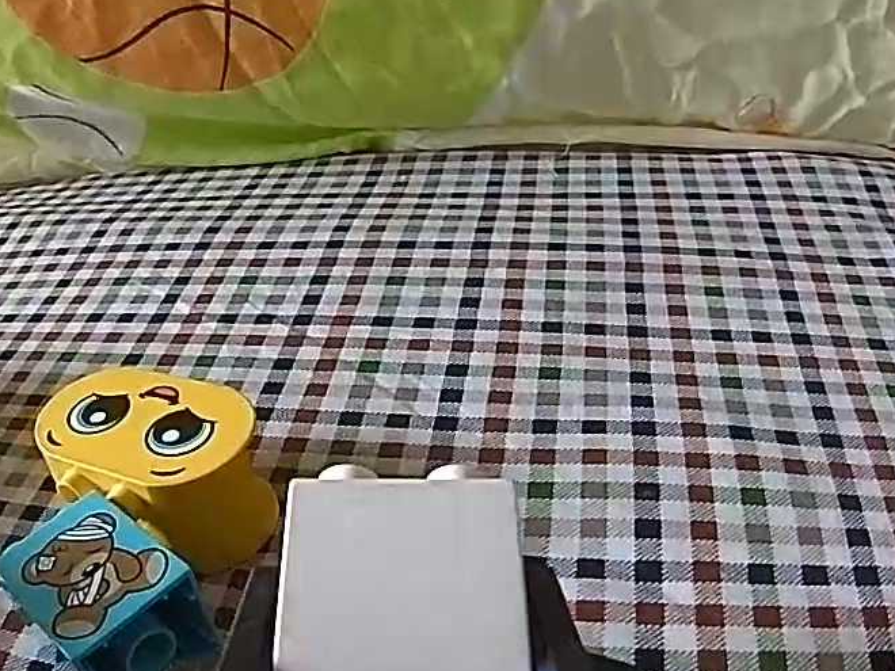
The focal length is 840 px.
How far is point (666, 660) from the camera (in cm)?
16.5
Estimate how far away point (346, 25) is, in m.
0.32
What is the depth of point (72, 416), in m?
0.20
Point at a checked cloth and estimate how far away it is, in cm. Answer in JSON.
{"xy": [860, 461], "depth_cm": 20.1}
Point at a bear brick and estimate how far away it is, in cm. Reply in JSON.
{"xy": [103, 597], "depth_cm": 15.4}
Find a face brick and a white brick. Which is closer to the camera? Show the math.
Face brick: at (151, 454), depth ≈ 18.8 cm
White brick: at (404, 631), depth ≈ 9.8 cm
Depths: 9.8 < 18.8
Closer to the camera: white brick
